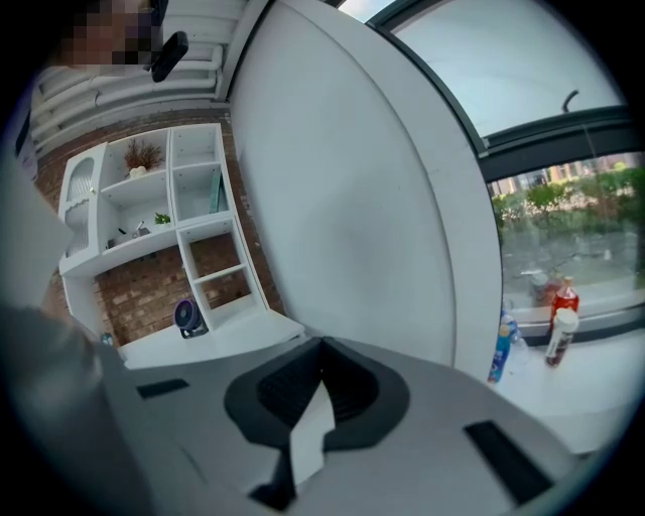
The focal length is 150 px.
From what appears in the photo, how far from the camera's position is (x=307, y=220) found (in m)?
0.55

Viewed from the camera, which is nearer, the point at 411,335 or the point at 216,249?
the point at 411,335

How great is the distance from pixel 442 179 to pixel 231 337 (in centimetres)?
77.3

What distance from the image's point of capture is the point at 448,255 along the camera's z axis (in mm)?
257

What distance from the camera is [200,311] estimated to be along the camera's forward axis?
0.59 m

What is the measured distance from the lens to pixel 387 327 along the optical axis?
16.37 inches

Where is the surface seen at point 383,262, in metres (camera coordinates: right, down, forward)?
(0.154, 0.012, 0.376)

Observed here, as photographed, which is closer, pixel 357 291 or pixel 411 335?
pixel 411 335

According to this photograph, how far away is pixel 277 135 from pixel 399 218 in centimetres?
62.5

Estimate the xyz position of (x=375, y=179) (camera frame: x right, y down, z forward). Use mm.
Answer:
(123, -185, 328)

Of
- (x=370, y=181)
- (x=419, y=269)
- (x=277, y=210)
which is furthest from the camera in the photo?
(x=277, y=210)

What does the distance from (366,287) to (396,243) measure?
16.5 cm

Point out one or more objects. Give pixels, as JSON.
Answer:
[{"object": "bottles", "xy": [557, 338]}]

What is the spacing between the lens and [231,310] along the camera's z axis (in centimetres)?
74.3

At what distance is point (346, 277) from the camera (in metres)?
0.49

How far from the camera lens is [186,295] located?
710 mm

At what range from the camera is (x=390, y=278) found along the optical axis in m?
0.37

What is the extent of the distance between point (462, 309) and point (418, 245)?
0.542ft
